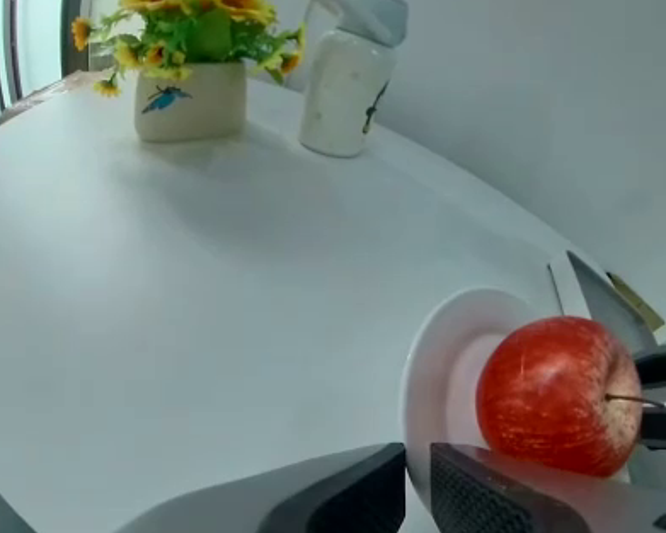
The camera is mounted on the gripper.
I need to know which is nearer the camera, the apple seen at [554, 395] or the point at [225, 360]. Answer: the apple seen at [554, 395]
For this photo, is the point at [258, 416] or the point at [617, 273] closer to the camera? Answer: the point at [258, 416]
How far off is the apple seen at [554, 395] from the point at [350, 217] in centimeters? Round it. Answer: 20 cm
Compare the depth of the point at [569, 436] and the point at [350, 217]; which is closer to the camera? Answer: the point at [569, 436]
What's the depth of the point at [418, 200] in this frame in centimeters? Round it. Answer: 29 cm
